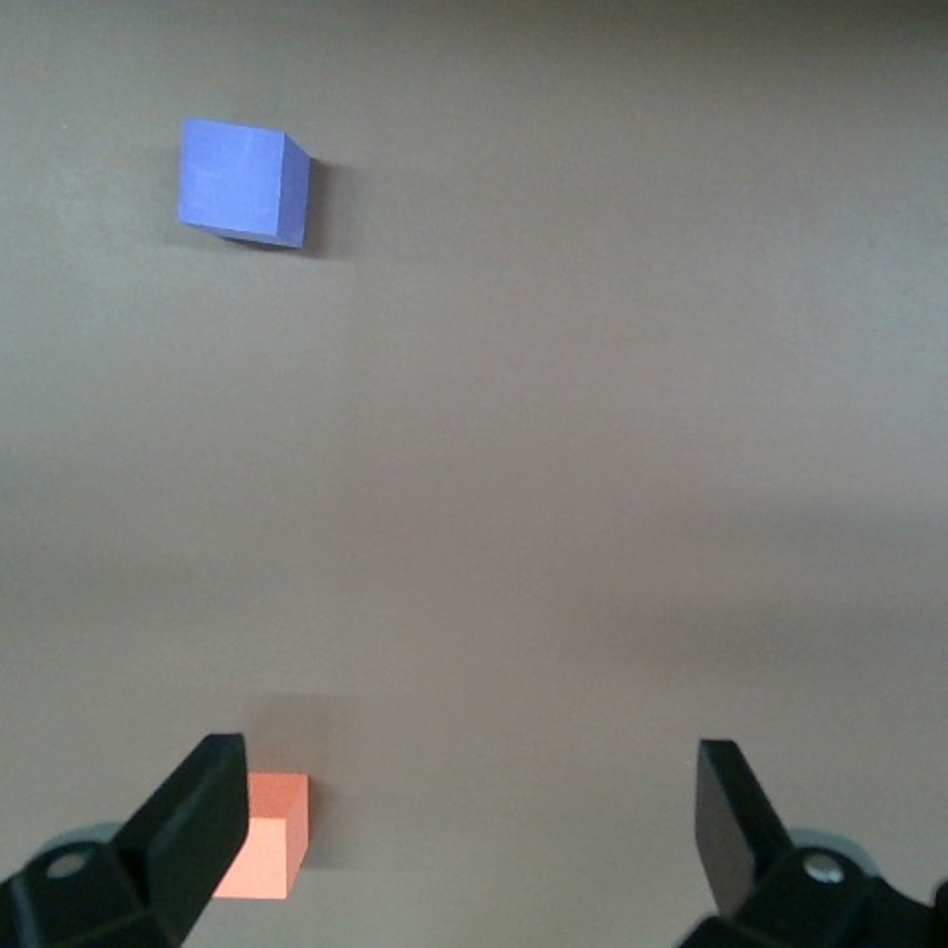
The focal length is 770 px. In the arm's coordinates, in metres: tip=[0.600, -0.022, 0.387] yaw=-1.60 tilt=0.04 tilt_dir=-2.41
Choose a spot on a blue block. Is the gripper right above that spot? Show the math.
Blue block: at (241, 176)
Where the gripper would land: (494, 481)
Offset right in the image ≈ -0.147 m
Offset up in the image ≈ 0.196 m
Image right, in the arm's axes = (cos(yaw), sin(yaw)) = (cos(-1.60), sin(-1.60)) = (-0.029, -1.000)
Image up, in the arm's axes = (-sin(yaw), cos(yaw)) = (1.000, -0.029)
Move = offset right × image right + offset up × image up = -0.147 × (-0.029, -1.000) + 0.196 × (1.000, -0.029) = (0.200, 0.141) m
New position = tip + move = (0.600, -0.022) + (0.200, 0.141) = (0.800, 0.119) m
Distance to move = √(0.200² + 0.141²) = 0.245 m
Lined up (within 0.02 m)? 0.245 ≥ 0.02, so no
